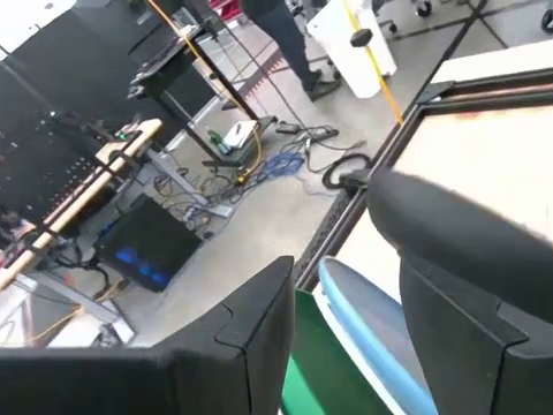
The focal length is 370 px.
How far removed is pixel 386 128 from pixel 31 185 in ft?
7.04

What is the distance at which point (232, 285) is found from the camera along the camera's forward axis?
229.2 cm

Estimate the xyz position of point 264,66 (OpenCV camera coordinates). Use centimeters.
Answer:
(-14.1, -180.2, 481.1)

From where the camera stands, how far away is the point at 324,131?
2.94 meters

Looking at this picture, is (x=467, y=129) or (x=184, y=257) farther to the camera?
(x=184, y=257)

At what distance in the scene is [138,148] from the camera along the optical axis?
95.45 inches

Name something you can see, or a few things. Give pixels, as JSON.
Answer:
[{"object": "blue plate", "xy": [370, 334]}]

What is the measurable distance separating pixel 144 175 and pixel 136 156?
1.414ft

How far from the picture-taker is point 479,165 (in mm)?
573

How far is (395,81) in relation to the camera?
2.83 m

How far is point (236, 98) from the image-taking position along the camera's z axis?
3.28 metres

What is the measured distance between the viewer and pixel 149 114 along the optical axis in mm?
3212

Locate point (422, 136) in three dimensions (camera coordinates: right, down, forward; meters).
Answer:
(0.289, -0.141, 0.714)

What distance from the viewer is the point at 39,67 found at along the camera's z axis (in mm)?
2779

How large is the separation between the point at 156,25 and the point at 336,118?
1.48 metres

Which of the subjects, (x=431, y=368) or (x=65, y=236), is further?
(x=65, y=236)

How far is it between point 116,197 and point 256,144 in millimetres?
1198
